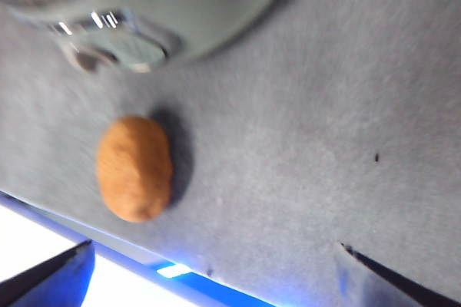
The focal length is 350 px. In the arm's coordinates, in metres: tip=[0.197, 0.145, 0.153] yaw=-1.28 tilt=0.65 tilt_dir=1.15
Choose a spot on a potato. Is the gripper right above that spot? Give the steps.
Potato: pixel (134, 168)
Where the gripper would land: (220, 249)
Gap right in the picture ~ -0.134 m
Gap up in the picture ~ 0.041 m
Picture right, in the arm's axes = (cos(yaw), sin(yaw)) = (cos(-1.28), sin(-1.28)) = (0.287, -0.958)
Picture up, in the arm's axes = (-sin(yaw), cos(yaw)) = (0.958, 0.287)
Move = gap right * picture right + gap up * picture up = -0.134 * (0.287, -0.958) + 0.041 * (0.958, 0.287) = (0.001, 0.140) m
Goal = tip + move = (0.197, 0.145) + (0.001, 0.140) = (0.198, 0.285) m
Distance to move = sqrt(0.001**2 + 0.140**2) = 0.140 m
Lined up (within 0.02 m)? 0.140 >= 0.02, so no
